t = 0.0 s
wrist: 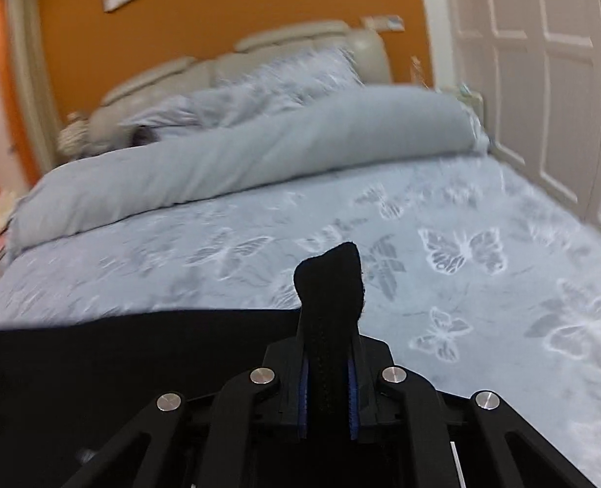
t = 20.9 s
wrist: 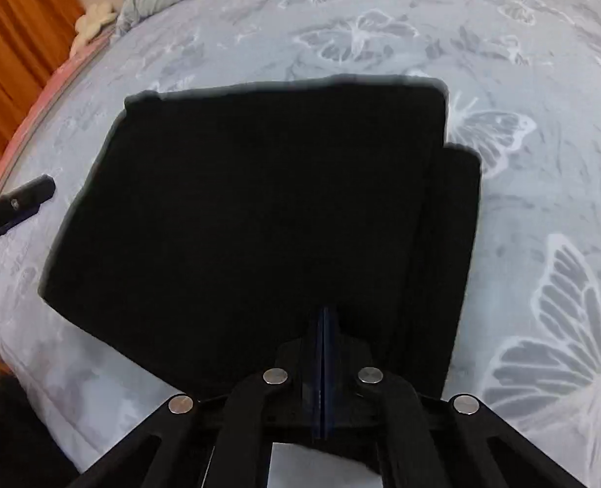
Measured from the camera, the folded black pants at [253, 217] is 6.8 in away.
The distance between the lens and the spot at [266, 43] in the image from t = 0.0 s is 54.3 in.
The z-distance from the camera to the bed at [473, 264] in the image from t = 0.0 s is 13.8 in.
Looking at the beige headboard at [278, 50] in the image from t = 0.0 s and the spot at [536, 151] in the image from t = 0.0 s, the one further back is the beige headboard at [278, 50] in the image from t = 0.0 s.
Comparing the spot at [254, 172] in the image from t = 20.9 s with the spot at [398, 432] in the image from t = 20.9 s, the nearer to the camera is the spot at [398, 432] in the image from t = 20.9 s.
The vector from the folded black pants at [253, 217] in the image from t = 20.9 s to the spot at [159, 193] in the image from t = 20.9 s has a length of 3.3 in.
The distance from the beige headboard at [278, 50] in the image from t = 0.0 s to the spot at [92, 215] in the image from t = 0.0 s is 47.1 in.
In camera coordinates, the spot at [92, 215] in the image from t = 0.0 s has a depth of 31.6 in.
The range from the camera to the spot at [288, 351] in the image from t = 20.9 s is 3.8 in.
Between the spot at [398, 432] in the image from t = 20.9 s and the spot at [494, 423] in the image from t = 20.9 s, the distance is 1.0 in.
